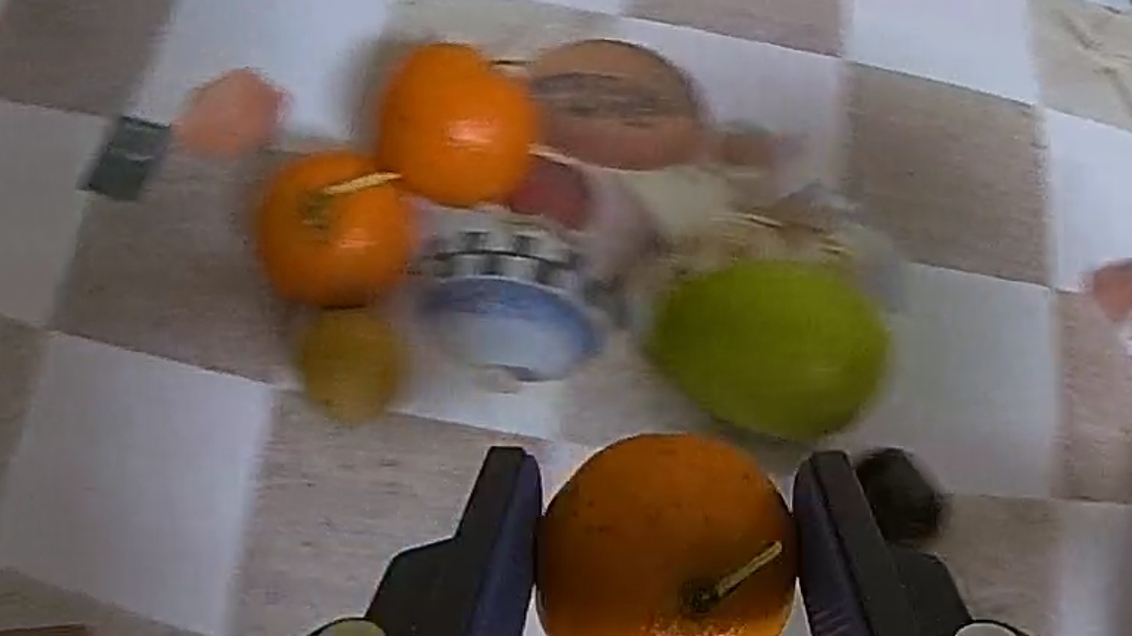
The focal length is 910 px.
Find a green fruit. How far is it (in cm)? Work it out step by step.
Position in the image: (770, 348)
Endpoints: (647, 338), (890, 360)
Size in the image = √((890 - 647)² + (360 - 338)²) = 244 px
Actual size ≈ 5.5 cm
Distance = focal length · actual size / size in the image = 910 · 5.5 / 244 = 20.5 cm
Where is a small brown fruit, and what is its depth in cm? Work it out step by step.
Position in the image: (351, 365)
Endpoints: (351, 308), (351, 423)
Size in the image = 423 - 308 = 115 px
Actual size ≈ 2.5 cm
Distance = focal length · actual size / size in the image = 910 · 2.5 / 115 = 19.8 cm
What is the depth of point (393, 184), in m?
0.20
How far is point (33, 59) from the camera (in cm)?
22.1
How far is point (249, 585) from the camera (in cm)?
17.8
